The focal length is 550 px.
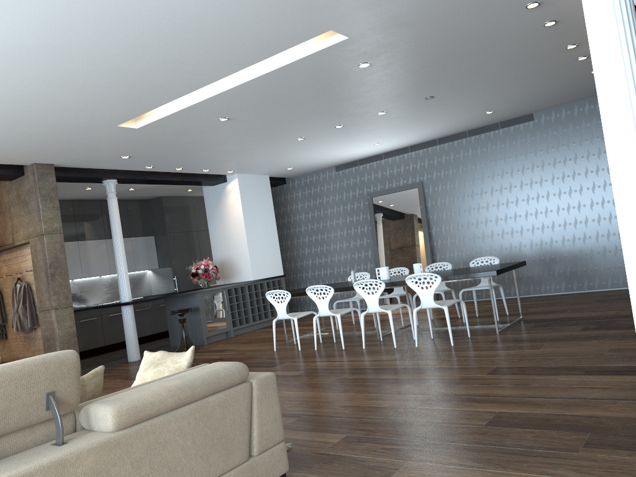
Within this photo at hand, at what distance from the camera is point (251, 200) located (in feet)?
35.3

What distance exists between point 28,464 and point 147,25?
3.06 metres

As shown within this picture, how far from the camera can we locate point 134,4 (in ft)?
11.9

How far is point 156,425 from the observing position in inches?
92.9

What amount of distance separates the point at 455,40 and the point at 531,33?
2.56 ft

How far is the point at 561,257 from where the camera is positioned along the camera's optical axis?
29.3 ft

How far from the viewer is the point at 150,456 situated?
7.60ft

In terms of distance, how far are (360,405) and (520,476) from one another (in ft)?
5.75

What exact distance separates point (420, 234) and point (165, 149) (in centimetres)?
490

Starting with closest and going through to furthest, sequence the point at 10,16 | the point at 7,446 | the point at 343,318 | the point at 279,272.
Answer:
the point at 7,446
the point at 10,16
the point at 343,318
the point at 279,272

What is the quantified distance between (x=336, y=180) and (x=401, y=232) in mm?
1852

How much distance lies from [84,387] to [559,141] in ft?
27.3

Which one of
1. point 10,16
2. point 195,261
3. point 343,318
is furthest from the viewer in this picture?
point 195,261

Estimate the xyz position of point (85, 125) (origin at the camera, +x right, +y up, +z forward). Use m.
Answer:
(-2.57, 1.24, 6.08)

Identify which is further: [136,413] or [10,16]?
[10,16]

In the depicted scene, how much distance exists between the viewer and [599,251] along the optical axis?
8.60 metres

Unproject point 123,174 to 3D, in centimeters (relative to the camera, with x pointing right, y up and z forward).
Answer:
(-311, 103, 883)

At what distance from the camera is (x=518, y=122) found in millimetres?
9203

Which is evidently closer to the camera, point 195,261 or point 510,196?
point 510,196

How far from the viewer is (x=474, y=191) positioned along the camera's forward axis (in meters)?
9.69

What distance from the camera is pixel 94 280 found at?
11.2 metres

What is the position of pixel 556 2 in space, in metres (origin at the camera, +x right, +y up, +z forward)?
(2.01, 1.99, 4.64)

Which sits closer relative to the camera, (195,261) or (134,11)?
(134,11)
